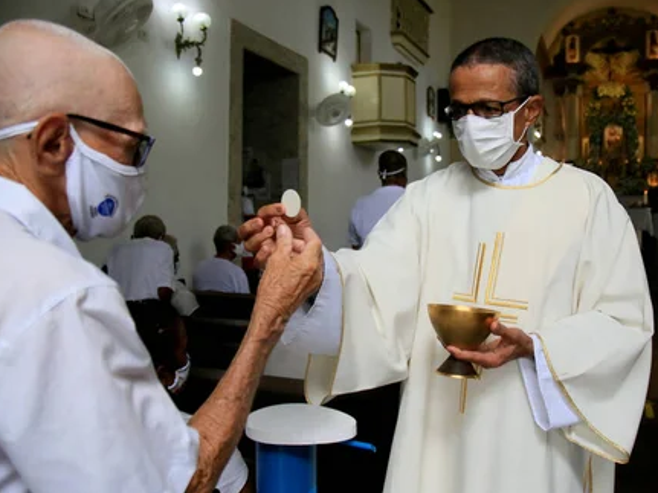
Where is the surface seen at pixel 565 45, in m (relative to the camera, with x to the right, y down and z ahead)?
(8.90, -7.58, 26.39)

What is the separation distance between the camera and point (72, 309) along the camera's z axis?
1053 mm

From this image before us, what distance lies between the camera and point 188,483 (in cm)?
118

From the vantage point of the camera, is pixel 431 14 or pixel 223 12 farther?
pixel 431 14

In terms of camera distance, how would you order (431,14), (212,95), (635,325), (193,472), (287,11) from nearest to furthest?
(193,472) → (635,325) → (212,95) → (287,11) → (431,14)

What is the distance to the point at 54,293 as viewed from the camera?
1.05 meters

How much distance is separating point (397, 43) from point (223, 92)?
624 centimetres

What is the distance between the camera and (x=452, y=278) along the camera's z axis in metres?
2.06

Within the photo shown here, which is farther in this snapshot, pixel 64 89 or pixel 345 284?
pixel 345 284

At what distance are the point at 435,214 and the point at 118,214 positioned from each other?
1022mm

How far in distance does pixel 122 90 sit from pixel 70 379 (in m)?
0.53

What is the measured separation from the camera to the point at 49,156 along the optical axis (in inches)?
49.3

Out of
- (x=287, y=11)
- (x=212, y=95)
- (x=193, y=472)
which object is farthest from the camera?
(x=287, y=11)

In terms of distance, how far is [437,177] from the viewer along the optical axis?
223 cm

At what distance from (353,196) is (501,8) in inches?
386

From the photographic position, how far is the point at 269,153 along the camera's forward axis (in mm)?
9542

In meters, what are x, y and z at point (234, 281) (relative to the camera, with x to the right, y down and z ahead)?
(-0.85, 0.32, 6.55)

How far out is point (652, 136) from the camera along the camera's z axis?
2649 cm

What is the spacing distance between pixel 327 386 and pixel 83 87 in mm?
1015

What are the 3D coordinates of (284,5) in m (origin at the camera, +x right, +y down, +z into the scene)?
(-0.54, -2.96, 8.81)

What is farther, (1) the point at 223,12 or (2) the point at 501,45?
(1) the point at 223,12

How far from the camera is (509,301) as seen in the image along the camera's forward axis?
1.99 m

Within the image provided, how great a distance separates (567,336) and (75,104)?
4.14ft
